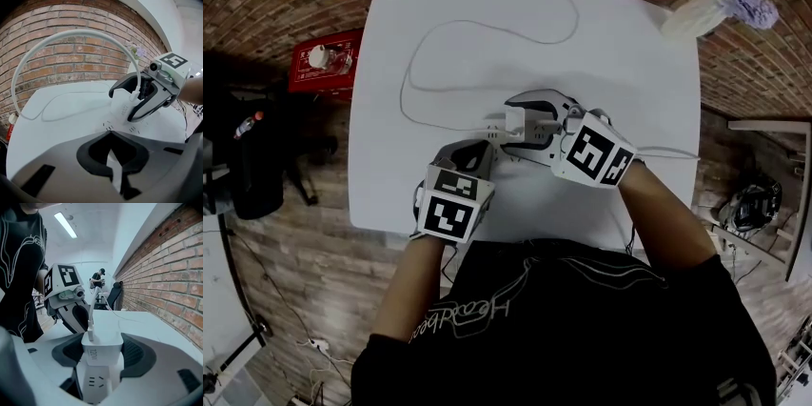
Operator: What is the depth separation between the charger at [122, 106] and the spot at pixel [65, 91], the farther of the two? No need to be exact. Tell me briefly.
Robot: Close to 19 cm.
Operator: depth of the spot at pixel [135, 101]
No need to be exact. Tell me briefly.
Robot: Roughly 9 cm.
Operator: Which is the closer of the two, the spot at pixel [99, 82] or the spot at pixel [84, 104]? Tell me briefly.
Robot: Should be the spot at pixel [84, 104].
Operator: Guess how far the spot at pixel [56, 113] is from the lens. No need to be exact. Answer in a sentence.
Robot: It's about 18 cm away.
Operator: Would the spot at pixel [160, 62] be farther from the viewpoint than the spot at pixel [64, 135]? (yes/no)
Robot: No.
